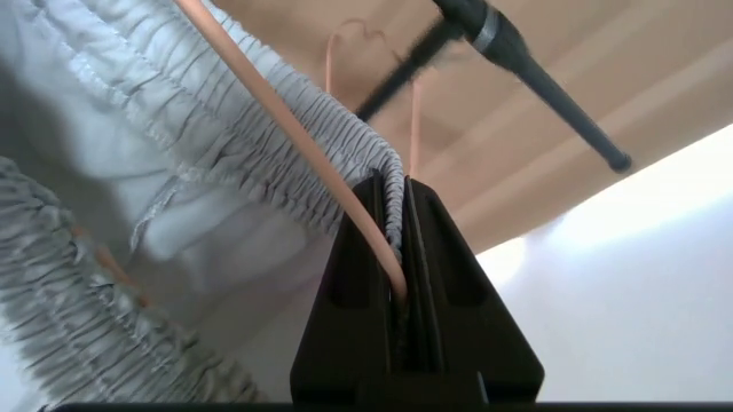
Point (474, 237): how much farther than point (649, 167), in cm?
26.5cm.
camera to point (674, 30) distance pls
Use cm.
56.2cm.
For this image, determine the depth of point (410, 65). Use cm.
31.5cm.
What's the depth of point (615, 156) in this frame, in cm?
42.8cm.
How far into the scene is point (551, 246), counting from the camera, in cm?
91.2cm.
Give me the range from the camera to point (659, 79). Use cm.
62.9cm.
